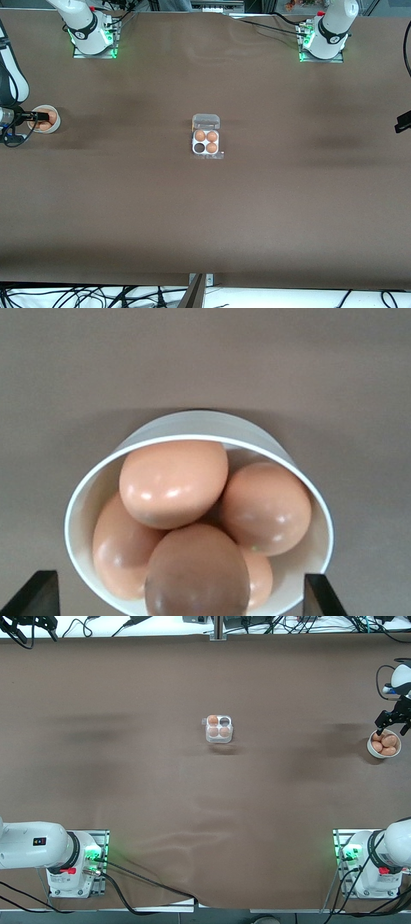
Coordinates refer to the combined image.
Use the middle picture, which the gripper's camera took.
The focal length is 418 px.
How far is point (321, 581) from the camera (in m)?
0.14
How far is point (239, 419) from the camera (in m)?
0.20
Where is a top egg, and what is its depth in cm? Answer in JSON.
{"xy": [197, 585], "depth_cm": 15.2}
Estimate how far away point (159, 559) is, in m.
0.17
